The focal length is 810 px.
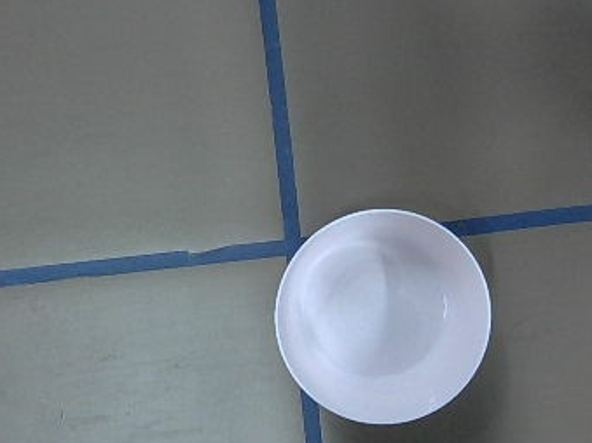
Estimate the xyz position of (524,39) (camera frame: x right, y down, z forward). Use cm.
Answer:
(13.7, -10.9, 48.5)

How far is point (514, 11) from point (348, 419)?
0.874ft

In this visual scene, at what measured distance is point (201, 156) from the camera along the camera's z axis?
0.489 meters

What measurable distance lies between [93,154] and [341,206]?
6.03 inches

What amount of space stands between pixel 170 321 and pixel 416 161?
17.8 cm

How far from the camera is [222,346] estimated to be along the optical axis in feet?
1.614

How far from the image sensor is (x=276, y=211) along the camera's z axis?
1.606 feet

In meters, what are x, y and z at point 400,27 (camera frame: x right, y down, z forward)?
(0.063, -0.117, 0.485)

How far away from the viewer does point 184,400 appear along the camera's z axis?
19.41 inches

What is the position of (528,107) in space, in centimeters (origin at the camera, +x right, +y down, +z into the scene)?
(14.0, -6.9, 48.7)

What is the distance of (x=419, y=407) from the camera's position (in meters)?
0.458

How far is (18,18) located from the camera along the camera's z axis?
486mm

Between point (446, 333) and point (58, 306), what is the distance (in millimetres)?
235

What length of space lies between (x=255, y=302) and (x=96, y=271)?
98mm

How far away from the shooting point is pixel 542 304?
0.490 m

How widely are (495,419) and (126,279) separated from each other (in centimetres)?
24.1

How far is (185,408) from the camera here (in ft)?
1.618

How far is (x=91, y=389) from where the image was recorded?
0.493 meters
